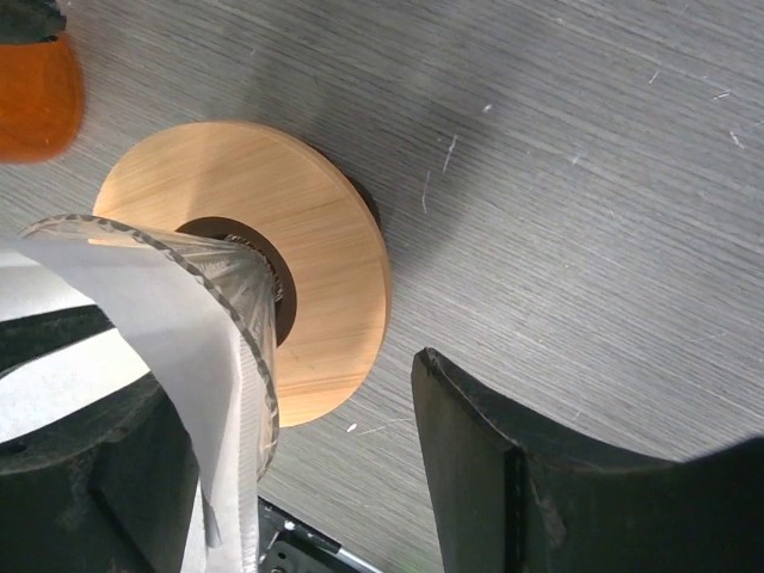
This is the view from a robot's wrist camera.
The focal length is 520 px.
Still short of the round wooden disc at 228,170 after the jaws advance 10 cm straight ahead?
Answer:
No
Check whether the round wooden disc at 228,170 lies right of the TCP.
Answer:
No
